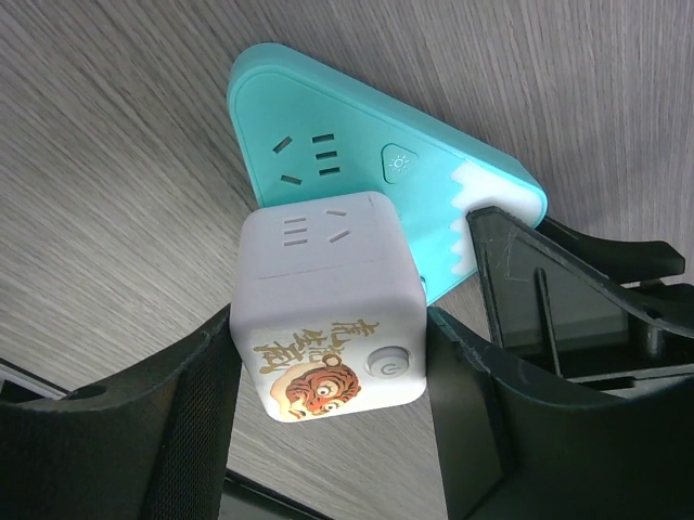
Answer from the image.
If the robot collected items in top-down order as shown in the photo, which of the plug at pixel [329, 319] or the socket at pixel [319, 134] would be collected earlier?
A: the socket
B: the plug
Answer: A
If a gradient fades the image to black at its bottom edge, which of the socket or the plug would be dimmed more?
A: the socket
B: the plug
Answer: B
